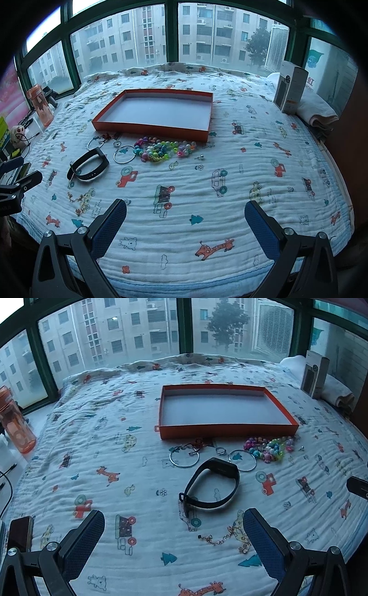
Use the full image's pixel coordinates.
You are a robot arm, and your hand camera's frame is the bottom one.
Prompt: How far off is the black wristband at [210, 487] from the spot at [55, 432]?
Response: About 16.3 inches.

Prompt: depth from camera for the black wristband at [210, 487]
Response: About 9.4 inches.

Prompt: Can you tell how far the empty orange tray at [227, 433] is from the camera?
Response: Around 12.3 inches.

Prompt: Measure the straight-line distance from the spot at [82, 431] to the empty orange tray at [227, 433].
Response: 12.9 inches

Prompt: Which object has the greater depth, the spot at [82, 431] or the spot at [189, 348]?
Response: Looks like the spot at [189, 348].

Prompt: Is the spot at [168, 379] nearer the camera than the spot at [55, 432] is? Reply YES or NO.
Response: NO

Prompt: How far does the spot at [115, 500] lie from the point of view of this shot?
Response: It's about 8.7 inches away.

